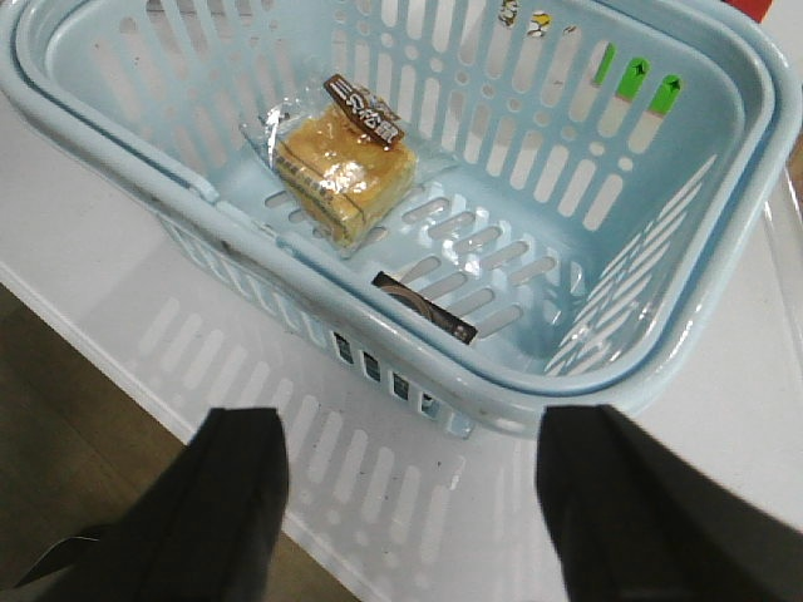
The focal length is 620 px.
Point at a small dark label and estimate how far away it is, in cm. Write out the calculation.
Position in the image: (366, 109)
Edge pixels: (333, 77), (397, 141)
Apparent span = sqrt((397 - 333)^2 + (141 - 77)^2) = 91 px
Actual span ≈ 6.3 cm
Distance from the camera = focal length * actual span / apparent span = 620 * 6.3 / 91 = 42.9 cm
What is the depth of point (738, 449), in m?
0.382
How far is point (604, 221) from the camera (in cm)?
40.2
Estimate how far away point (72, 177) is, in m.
0.458
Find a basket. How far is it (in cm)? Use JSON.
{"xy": [620, 132], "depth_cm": 34.9}
